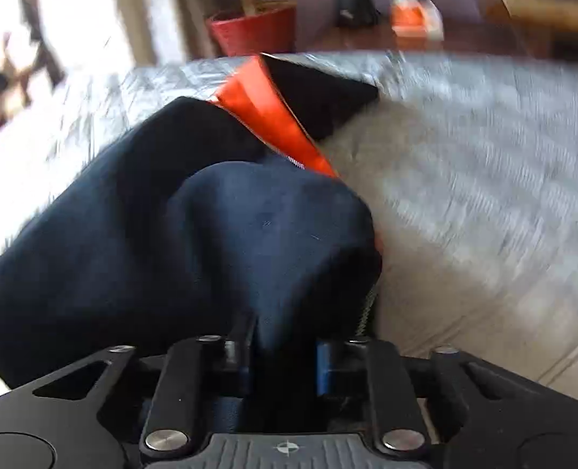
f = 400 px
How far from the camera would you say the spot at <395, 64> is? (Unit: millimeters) Approx. 435 millimeters.
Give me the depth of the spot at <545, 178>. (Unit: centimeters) Approx. 24.7 centimeters.
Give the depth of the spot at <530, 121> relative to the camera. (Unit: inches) Approx. 12.1 inches.
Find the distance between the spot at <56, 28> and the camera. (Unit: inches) Approx. 35.3 inches.
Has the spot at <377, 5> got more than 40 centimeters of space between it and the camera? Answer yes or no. Yes.
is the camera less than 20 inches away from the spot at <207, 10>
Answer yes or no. No.
